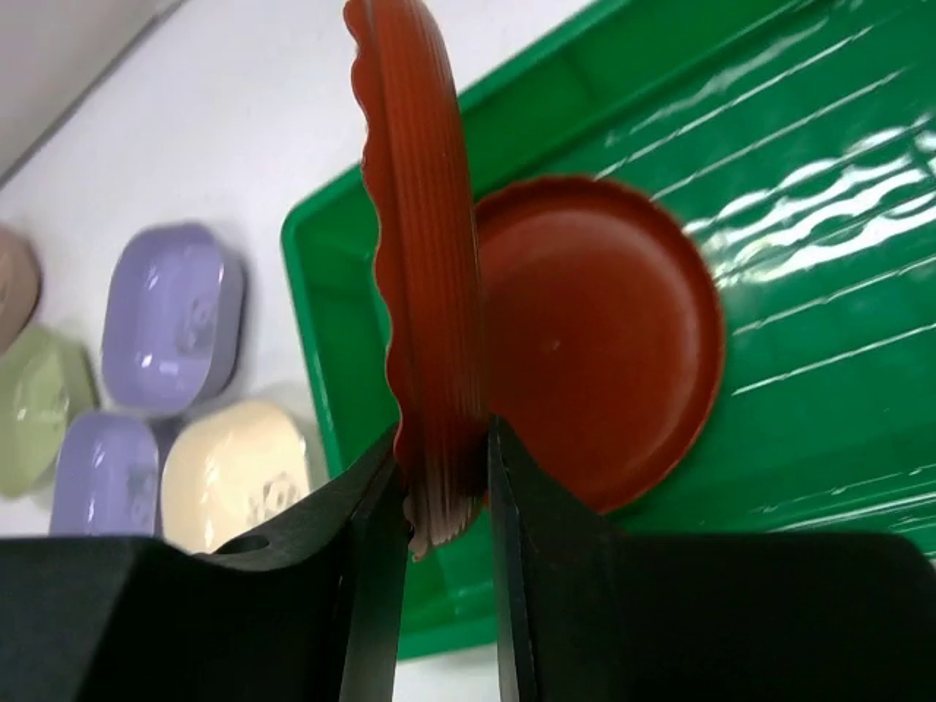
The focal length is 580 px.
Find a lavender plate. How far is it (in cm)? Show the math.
Position in the image: (177, 284)
Endpoints: (161, 415), (184, 225)
Span in pixels = sqrt((184 - 161)**2 + (415 - 225)**2) = 191 px
Actual span ~ 14.5 cm
Depth = focal length * actual span / span in pixels = 580 * 14.5 / 191 = 44.0 cm
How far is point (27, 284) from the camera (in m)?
0.583
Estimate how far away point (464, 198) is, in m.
0.115
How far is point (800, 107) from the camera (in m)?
0.258
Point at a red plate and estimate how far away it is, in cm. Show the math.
Position in the image: (606, 325)
Endpoints: (592, 181), (619, 506)
Span in pixels = sqrt((619 - 592)**2 + (506 - 181)**2) = 326 px
Actual span ~ 15.7 cm
Depth = focal length * actual span / span in pixels = 580 * 15.7 / 326 = 27.9 cm
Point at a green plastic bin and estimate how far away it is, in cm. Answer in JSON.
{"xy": [771, 117], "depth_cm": 26.4}
